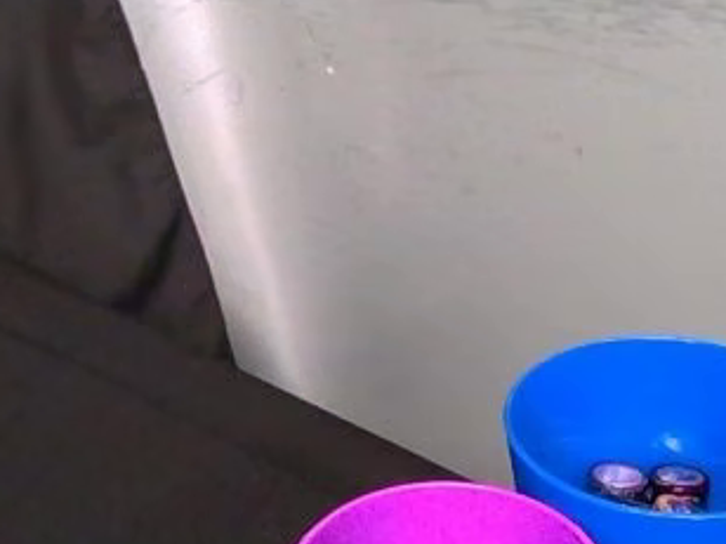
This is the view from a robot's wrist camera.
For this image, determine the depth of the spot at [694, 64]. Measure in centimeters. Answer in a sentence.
In this image, the depth of the spot at [694, 64] is roughly 55.5 cm.
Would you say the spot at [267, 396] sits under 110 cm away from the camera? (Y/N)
Y.
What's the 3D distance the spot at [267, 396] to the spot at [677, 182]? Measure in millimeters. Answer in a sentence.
A straight line from the spot at [267, 396] to the spot at [677, 182] would be 297 mm long.
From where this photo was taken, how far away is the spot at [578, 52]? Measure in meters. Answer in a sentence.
The depth of the spot at [578, 52] is 0.609 m.
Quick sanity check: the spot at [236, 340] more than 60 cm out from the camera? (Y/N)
Y.
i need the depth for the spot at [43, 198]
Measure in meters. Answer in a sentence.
The camera is separated from the spot at [43, 198] by 0.836 m.
